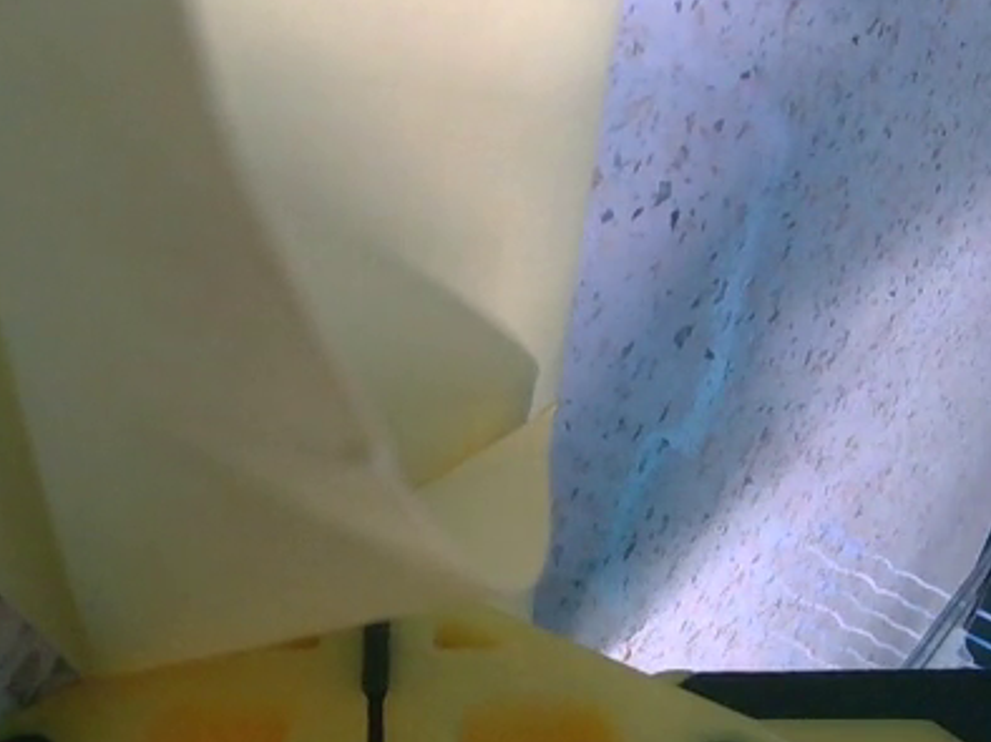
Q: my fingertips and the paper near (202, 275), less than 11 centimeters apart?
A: Yes
